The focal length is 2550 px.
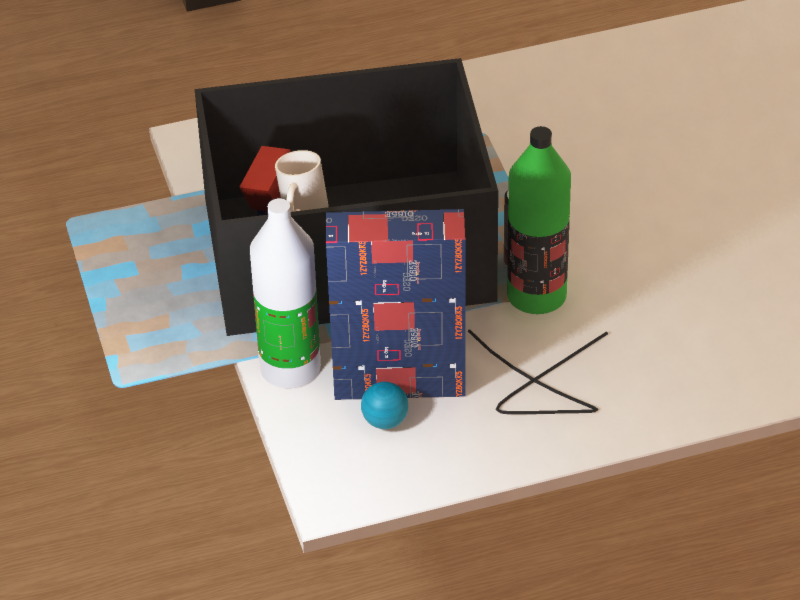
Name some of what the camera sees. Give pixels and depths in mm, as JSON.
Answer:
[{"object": "bottle", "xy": [538, 227], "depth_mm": 3607}, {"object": "block", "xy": [262, 178], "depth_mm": 3699}]

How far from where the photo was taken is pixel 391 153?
3904 mm

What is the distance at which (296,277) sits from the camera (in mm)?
3485

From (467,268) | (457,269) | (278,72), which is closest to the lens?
(457,269)

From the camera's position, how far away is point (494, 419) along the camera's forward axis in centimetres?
358.4

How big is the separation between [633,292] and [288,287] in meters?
0.565

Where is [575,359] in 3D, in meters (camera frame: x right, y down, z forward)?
(0.252, 0.086, 3.664)

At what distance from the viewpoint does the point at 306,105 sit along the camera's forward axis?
12.502 ft

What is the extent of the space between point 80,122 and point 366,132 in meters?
1.593

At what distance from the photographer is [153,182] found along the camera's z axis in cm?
519.2

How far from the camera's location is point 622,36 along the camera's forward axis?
4.188 m

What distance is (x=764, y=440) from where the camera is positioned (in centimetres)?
465.6

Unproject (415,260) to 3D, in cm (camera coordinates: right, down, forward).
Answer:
(2.1, -5.3, 342.7)

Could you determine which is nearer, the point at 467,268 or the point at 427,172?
the point at 467,268

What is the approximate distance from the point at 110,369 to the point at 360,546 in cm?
96.0

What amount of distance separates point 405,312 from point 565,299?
346 millimetres

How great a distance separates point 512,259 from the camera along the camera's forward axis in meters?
3.680

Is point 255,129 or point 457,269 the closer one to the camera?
point 457,269
